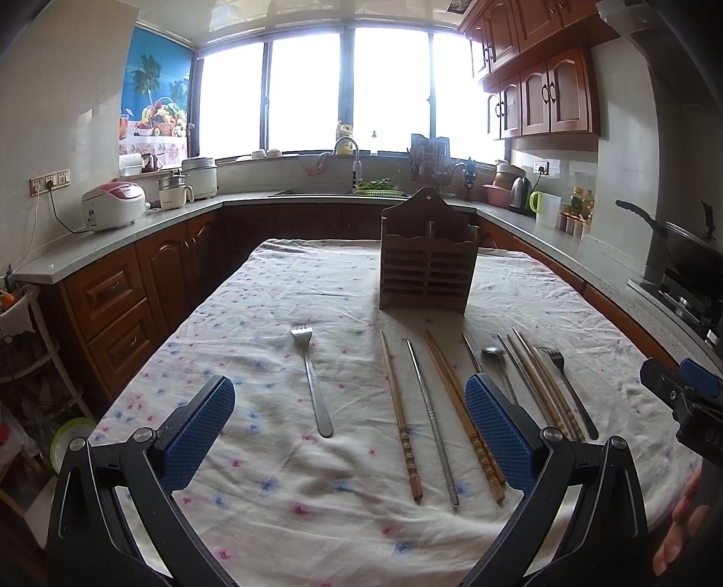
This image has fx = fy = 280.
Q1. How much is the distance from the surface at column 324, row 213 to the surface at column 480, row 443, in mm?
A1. About 1381 millimetres.

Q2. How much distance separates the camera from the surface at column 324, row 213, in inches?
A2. About 56.6 inches.

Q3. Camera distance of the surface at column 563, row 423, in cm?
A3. About 20.5 centimetres.

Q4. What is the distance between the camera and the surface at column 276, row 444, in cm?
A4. About 20.8 centimetres.

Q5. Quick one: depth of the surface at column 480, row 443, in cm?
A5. About 20.4 centimetres.

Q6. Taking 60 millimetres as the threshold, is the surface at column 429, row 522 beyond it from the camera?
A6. Yes.

